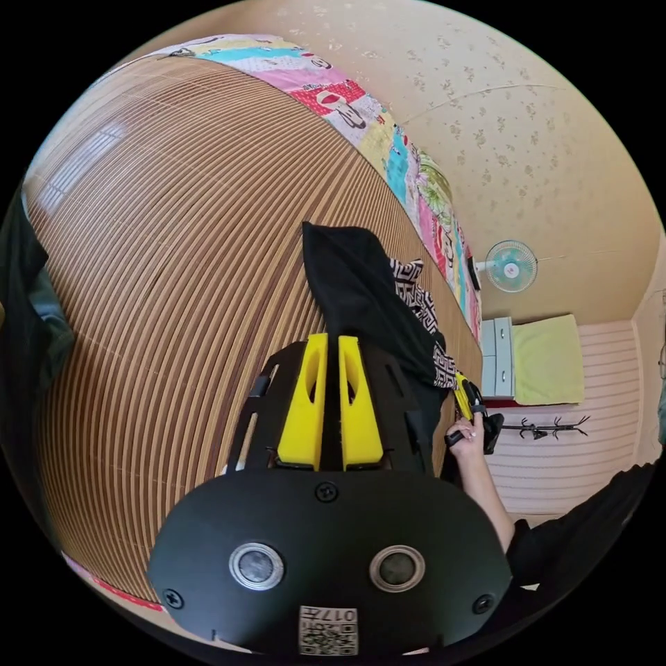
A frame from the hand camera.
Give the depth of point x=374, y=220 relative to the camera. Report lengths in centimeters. 31.2 cm
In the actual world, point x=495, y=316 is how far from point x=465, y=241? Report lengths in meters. 1.217 m
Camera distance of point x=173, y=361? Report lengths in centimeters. 11.1 cm
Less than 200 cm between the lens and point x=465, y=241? yep
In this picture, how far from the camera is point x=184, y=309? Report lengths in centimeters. 11.9 cm
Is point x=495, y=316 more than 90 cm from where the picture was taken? yep
